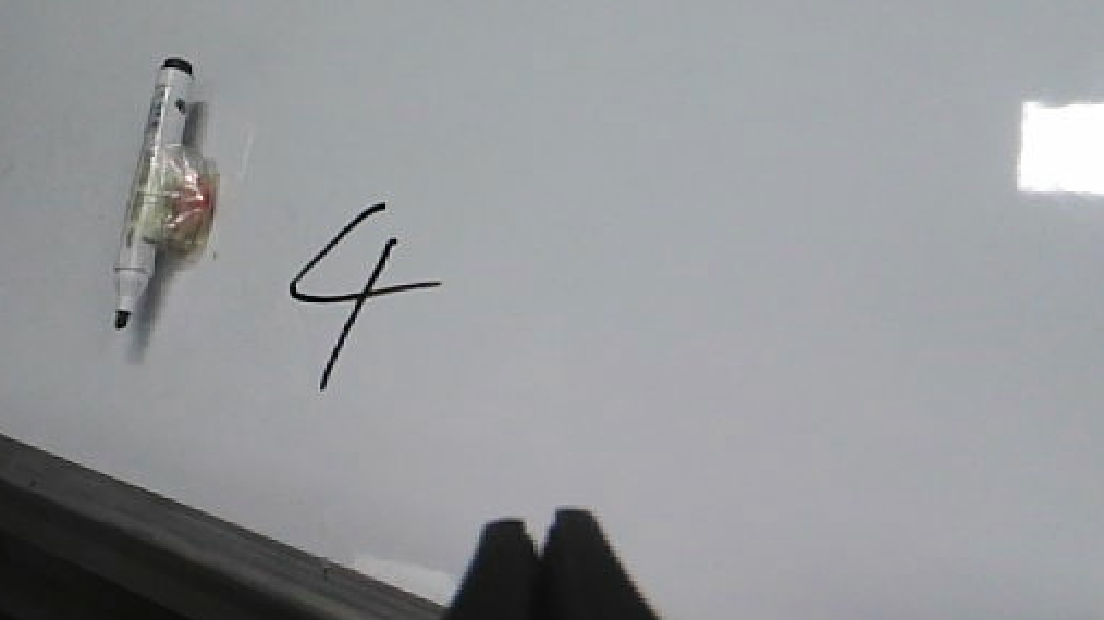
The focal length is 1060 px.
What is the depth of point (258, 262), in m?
0.458
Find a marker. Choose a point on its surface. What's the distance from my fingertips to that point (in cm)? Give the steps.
Where the fingertips would meet: at (548, 597), depth ≈ 11.7 cm
Marker: at (149, 205), depth ≈ 46.8 cm
Ahead = object depth - fingertip depth = 46.8 - 11.7 = 35.1 cm
Right of the fingertips ≈ -17.3 cm
Down from the fingertips ≈ -7.7 cm
Total distance = √(ahead² + right² + down²) = √(35.1² + (-17.3)² + (-7.7)²) = 39.9 cm
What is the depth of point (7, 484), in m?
0.474
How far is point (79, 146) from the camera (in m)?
0.554
